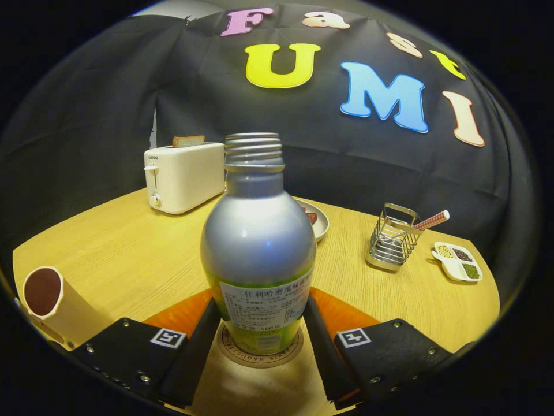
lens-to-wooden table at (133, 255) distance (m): 0.25
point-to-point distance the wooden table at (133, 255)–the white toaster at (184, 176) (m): 0.23
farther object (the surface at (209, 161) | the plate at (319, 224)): surface at (209, 161)
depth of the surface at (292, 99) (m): 0.55
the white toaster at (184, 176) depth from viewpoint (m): 0.39
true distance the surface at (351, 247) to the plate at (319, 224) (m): 0.08
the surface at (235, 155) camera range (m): 0.08
